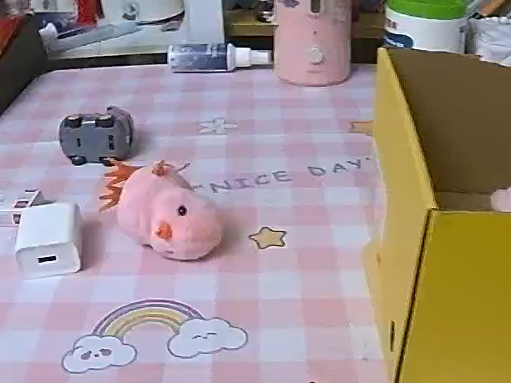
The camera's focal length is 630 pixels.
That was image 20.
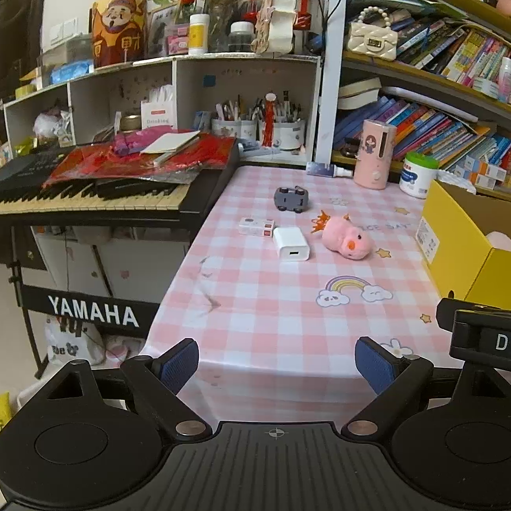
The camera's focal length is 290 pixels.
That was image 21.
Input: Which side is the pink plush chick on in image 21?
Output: right
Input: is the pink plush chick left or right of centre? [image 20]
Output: left
